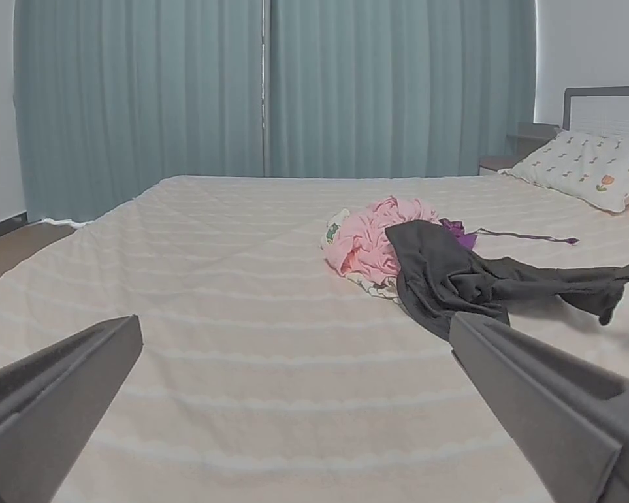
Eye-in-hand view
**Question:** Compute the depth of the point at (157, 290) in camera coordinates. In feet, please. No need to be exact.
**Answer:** Looks like 2 ft.

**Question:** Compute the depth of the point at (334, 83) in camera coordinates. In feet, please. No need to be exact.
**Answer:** Looks like 5 ft.

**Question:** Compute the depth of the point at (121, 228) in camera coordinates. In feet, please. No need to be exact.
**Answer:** Looks like 3 ft.

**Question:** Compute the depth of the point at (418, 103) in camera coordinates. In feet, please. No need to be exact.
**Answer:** Looks like 6 ft.

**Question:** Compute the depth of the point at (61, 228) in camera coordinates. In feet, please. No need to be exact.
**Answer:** Looks like 6 ft.

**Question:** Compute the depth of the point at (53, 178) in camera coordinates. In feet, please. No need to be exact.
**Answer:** Looks like 6 ft.

